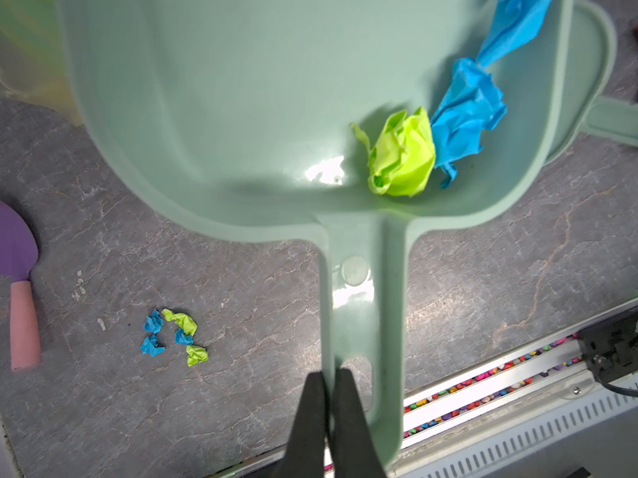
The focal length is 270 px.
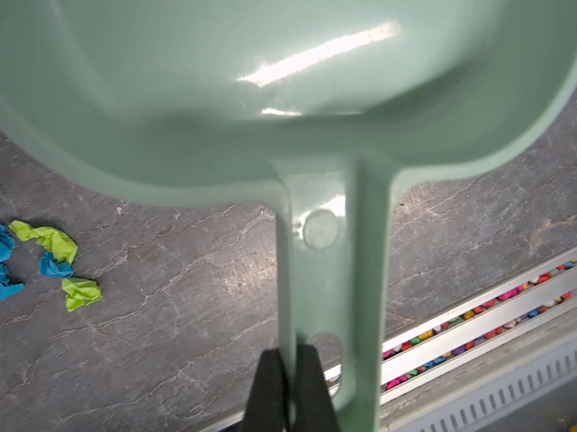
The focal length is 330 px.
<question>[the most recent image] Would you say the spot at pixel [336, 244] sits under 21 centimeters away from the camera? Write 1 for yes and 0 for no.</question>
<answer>1</answer>
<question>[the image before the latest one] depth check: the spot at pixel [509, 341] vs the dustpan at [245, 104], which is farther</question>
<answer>The spot at pixel [509, 341], it's more distant.</answer>
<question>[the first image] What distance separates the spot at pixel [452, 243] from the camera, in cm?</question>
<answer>About 35.9 centimeters from the camera.</answer>
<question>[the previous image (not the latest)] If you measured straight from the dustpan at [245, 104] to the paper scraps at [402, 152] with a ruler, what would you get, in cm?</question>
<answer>About 5.9 centimeters.</answer>
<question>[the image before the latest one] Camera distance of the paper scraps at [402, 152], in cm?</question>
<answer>It's 9.7 centimeters away.</answer>
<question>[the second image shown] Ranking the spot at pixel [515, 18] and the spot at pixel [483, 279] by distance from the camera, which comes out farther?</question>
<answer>The spot at pixel [483, 279], I'd say.</answer>
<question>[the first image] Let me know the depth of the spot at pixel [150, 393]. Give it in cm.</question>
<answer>Approximately 36.6 centimeters.</answer>
